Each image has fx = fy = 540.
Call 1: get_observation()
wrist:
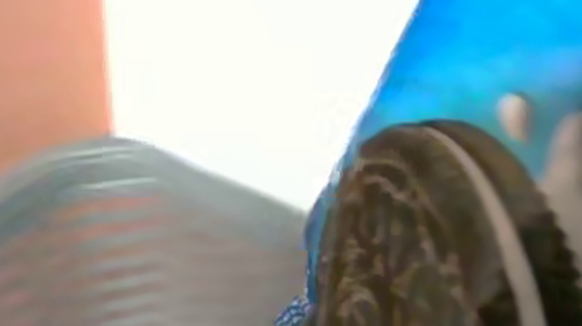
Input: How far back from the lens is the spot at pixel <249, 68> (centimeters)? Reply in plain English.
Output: Looks like 56.6 centimeters.
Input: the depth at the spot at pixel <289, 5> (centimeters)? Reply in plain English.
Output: 50.7 centimeters or so.
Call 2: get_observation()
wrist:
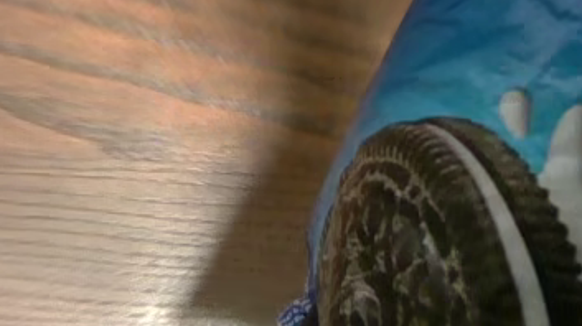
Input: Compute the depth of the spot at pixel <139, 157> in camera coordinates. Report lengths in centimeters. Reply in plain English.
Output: Roughly 17.2 centimeters from the viewpoint.
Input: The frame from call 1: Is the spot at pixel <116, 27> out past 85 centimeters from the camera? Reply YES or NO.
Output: NO
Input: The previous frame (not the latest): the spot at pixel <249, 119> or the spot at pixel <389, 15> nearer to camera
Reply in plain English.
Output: The spot at pixel <389, 15> is in front.
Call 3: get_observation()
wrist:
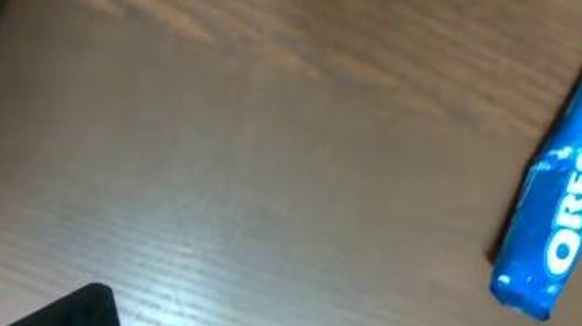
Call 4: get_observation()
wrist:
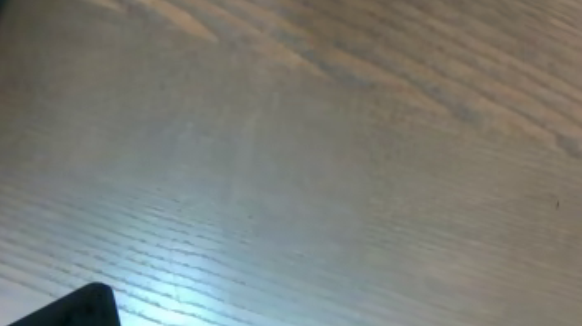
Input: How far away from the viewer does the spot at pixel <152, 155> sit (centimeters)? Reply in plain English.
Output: The depth is 35.4 centimeters.
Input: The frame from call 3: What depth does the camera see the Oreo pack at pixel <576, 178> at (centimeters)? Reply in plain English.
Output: The camera is 32.7 centimeters from the Oreo pack at pixel <576, 178>.
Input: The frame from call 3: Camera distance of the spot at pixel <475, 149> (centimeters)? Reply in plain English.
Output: I'd say 35.6 centimeters.
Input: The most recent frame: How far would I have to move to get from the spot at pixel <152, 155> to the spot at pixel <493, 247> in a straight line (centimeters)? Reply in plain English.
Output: They're about 23.6 centimeters apart.
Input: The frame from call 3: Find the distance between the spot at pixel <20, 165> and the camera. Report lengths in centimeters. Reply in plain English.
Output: 35.5 centimeters.
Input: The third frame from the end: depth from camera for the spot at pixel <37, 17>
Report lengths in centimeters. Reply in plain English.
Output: It's about 16.2 centimeters away.
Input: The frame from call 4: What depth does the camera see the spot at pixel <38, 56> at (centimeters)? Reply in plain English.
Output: 35.0 centimeters from the camera.
